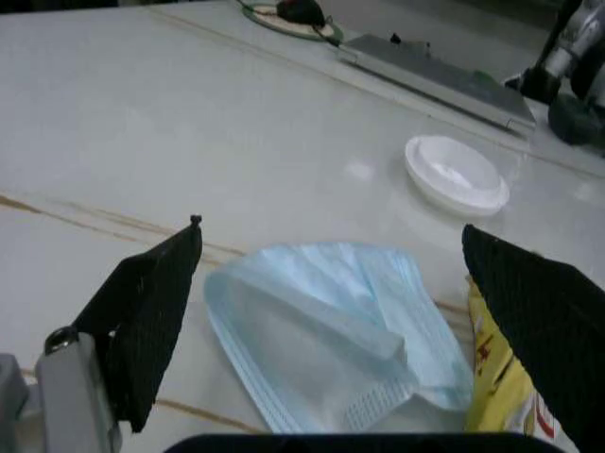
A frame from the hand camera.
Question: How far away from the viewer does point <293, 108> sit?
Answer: Point <293, 108> sits 357 mm from the camera.

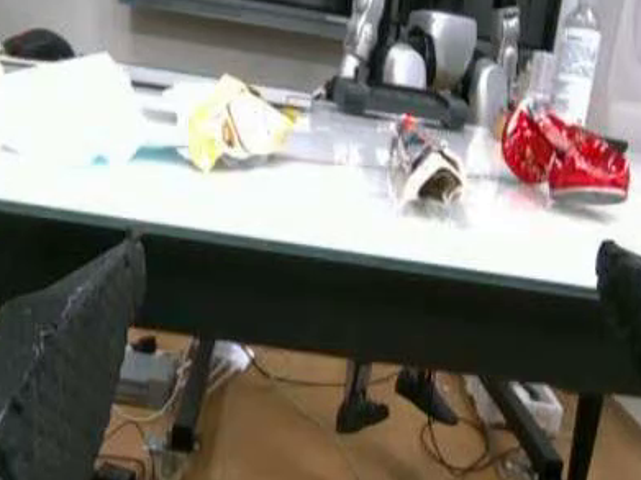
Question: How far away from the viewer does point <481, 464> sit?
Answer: Point <481, 464> sits 1657 mm from the camera.

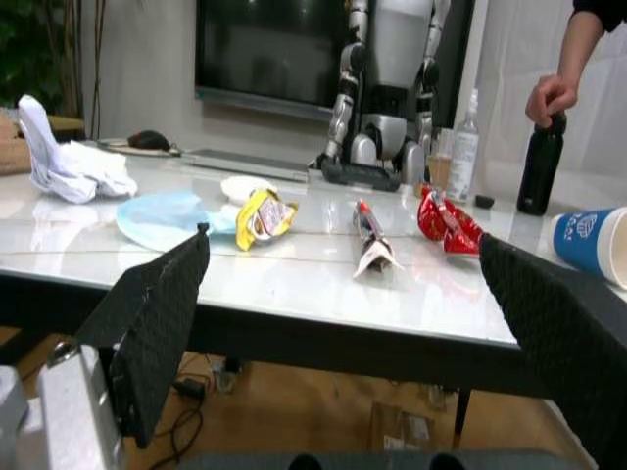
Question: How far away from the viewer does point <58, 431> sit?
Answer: Point <58, 431> sits 57 mm from the camera.

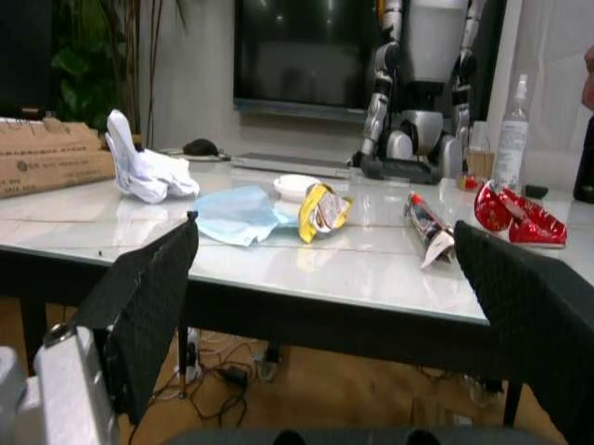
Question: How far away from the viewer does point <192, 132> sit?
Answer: Point <192, 132> sits 2733 mm from the camera.

